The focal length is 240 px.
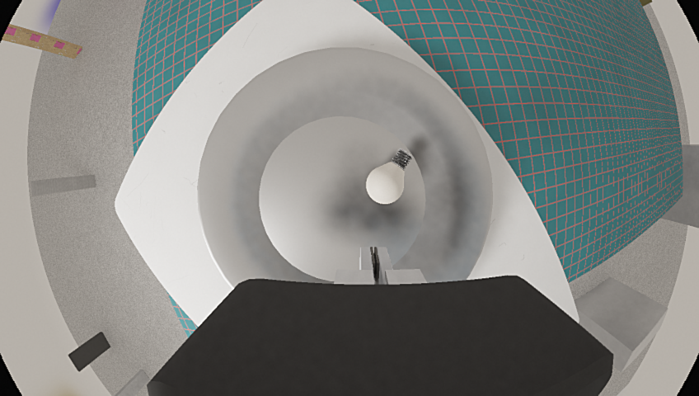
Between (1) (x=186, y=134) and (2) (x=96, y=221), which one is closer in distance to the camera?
(1) (x=186, y=134)

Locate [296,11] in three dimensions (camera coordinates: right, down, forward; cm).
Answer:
(-4.9, -17.1, 16.8)

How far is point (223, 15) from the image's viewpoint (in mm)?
170

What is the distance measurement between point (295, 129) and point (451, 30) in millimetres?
167

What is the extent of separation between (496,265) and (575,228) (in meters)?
0.12

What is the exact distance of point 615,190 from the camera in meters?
0.17

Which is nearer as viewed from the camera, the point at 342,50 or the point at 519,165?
the point at 342,50

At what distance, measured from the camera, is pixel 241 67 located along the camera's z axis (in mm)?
177

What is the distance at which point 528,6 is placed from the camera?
0.15 m

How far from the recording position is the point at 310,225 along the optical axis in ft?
0.61

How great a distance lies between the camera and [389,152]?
0.18 meters

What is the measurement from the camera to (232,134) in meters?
0.17

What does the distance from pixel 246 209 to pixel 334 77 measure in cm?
12.5

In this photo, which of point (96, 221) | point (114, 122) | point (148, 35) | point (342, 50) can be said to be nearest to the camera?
point (342, 50)

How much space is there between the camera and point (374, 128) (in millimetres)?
176

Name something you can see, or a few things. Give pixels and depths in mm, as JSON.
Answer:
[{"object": "plate", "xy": [321, 164], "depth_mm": 181}, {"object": "bulb", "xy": [388, 179], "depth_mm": 154}]

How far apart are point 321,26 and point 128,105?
4.629 feet

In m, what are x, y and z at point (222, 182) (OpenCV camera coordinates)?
(-0.103, -0.012, 0.174)
